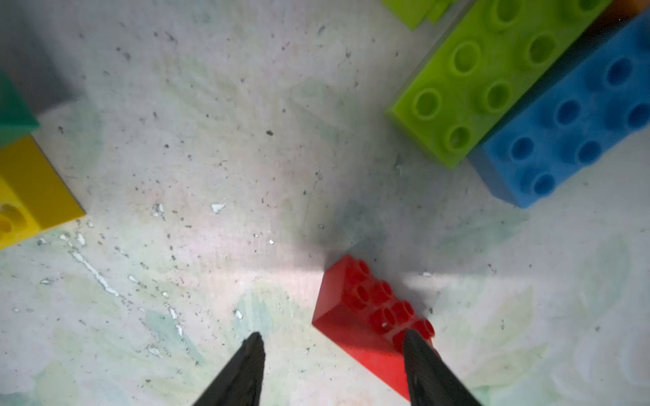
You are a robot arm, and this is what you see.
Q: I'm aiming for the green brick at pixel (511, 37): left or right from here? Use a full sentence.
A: To reach the green brick at pixel (511, 37), the hand has to go right.
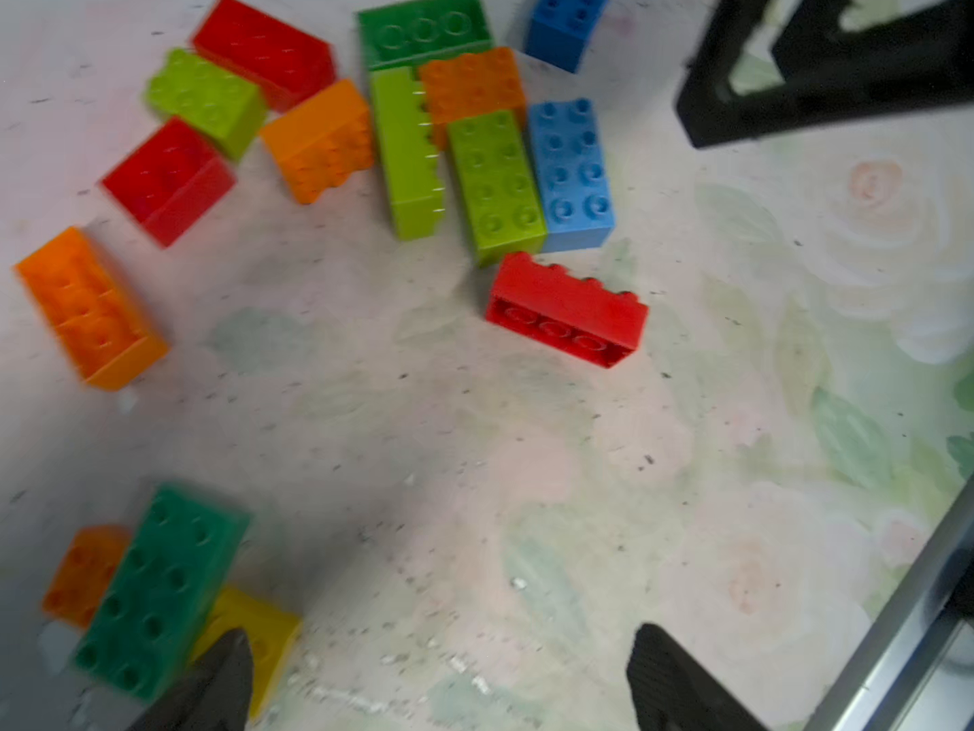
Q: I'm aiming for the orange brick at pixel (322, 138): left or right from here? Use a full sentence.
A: To reach the orange brick at pixel (322, 138), the hand has to go left.
